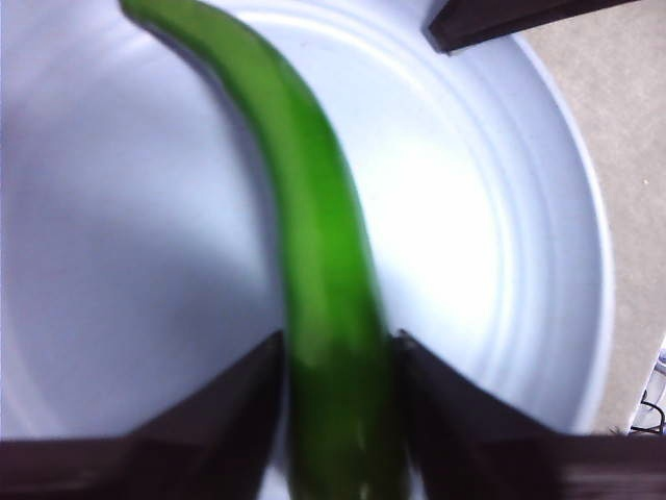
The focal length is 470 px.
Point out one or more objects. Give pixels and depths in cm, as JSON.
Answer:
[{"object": "pepper", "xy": [322, 260], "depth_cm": 12.4}]

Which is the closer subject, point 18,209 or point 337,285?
point 337,285

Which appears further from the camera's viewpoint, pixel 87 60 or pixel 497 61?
pixel 497 61

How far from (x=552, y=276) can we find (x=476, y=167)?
0.228 ft

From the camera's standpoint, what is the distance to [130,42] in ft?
0.578

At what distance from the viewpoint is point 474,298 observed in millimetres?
211

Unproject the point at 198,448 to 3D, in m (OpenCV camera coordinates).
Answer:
(-0.022, 0.031, 0.074)

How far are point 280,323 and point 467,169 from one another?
4.43 inches

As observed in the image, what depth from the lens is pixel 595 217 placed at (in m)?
0.256

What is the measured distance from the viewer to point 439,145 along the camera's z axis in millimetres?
217

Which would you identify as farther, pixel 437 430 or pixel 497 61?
pixel 497 61

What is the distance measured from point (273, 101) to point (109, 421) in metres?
0.114

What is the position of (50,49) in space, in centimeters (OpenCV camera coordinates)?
(-10.3, -7.1, 16.7)

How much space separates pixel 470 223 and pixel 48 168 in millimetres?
168

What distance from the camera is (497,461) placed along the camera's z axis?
0.070m

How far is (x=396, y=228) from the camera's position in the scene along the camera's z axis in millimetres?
205

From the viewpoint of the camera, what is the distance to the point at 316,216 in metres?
0.130

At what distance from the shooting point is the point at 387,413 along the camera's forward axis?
11.4 centimetres
